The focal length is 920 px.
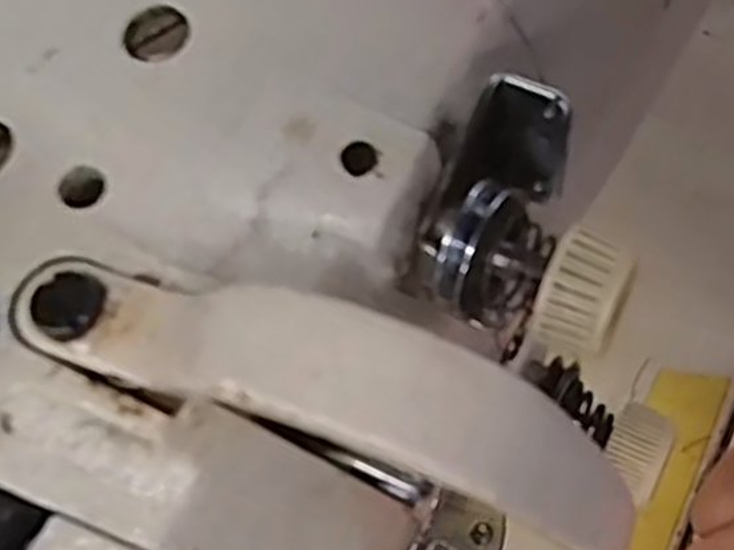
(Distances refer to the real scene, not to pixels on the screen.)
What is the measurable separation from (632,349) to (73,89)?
0.767 feet

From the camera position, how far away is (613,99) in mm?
147

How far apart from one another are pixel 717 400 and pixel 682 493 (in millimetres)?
34

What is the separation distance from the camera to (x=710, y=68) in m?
0.337

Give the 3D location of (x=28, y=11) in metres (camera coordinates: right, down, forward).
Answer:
(-0.039, -0.032, 0.123)

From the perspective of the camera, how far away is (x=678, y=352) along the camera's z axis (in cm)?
30.4

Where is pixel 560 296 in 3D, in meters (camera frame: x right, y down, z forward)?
(0.023, 0.002, 0.106)

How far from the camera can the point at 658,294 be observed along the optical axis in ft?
1.026

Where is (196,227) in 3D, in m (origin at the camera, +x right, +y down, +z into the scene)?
(-0.018, -0.005, 0.107)

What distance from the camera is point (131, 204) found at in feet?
0.357

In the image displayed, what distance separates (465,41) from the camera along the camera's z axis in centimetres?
11.4

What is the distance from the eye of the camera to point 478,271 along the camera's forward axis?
0.108m

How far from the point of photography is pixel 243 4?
11.6 centimetres

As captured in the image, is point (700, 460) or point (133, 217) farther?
point (700, 460)

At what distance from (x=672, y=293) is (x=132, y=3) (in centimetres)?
23.9

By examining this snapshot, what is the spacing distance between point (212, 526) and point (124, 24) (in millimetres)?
59

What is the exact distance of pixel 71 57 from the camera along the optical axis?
118mm

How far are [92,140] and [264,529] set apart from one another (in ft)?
0.160

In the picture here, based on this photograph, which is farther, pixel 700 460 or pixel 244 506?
pixel 700 460

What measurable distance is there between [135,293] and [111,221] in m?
0.010
